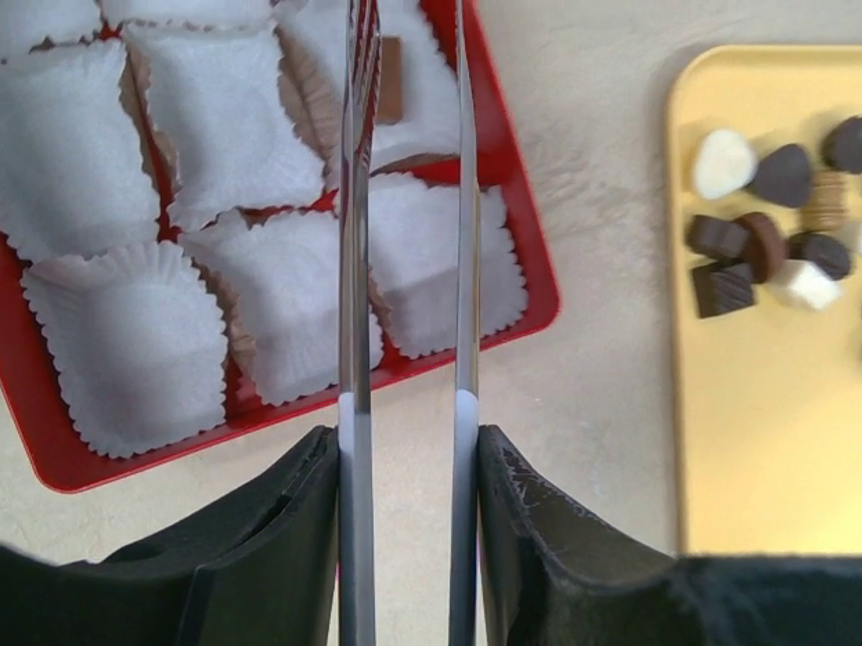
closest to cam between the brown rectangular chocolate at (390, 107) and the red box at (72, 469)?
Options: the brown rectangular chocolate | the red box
the red box
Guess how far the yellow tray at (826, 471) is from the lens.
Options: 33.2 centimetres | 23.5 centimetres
33.2 centimetres
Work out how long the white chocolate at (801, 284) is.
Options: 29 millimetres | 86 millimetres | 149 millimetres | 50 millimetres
29 millimetres
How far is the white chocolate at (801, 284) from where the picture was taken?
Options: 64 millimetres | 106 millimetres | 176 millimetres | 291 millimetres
291 millimetres
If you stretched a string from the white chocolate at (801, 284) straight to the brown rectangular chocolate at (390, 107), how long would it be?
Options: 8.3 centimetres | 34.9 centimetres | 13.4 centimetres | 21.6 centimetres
21.6 centimetres
